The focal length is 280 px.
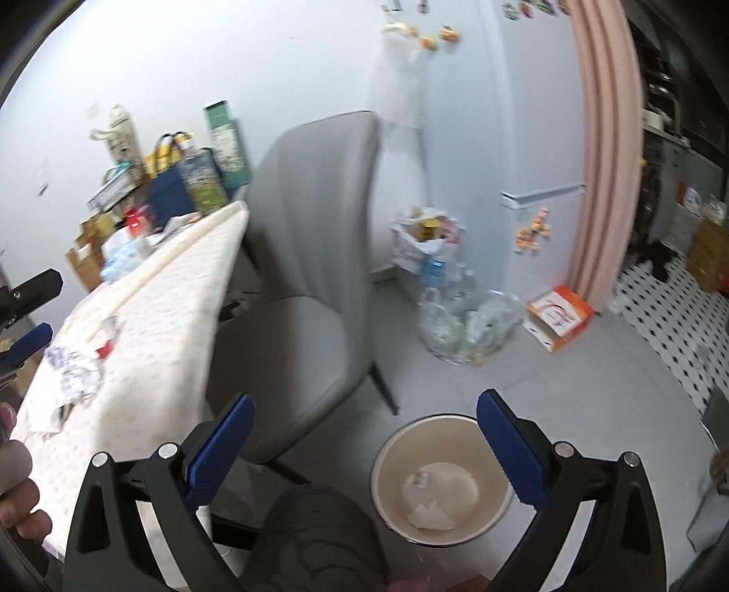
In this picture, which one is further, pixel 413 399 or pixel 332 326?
pixel 413 399

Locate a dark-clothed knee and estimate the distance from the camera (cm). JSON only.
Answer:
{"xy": [319, 533], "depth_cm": 26.2}

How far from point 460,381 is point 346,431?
0.445 metres

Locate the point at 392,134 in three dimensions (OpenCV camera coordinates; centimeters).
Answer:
(11.8, -74.0, 98.8)

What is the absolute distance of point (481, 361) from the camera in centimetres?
97.8

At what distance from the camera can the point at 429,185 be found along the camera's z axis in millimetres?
1133

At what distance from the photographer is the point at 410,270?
3.609 ft

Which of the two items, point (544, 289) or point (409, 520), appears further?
point (544, 289)

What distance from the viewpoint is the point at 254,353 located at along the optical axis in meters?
0.653

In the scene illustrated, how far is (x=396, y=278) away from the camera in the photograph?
4.693 feet

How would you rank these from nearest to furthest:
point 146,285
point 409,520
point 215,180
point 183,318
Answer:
point 183,318, point 146,285, point 409,520, point 215,180

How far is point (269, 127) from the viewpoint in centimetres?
85.0

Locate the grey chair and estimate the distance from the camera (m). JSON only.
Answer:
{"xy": [310, 255], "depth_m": 0.689}

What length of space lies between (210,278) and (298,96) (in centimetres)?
88.3

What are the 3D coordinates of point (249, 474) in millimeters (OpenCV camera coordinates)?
(-409, 578, 818)

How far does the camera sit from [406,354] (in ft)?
3.588

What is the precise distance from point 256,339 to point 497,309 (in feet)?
2.409

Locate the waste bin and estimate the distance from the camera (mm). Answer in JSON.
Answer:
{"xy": [387, 465], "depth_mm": 454}

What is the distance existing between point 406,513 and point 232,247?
2.239 feet

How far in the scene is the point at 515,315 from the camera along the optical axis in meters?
0.875
